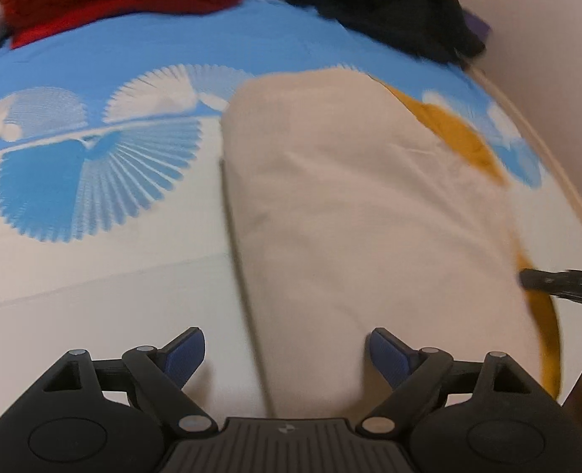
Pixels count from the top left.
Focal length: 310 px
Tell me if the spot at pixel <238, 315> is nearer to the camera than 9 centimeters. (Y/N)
N

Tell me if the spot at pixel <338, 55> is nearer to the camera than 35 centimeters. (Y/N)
N

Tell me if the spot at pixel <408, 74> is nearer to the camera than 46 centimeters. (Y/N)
N

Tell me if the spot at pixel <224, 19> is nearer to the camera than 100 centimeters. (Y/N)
Y

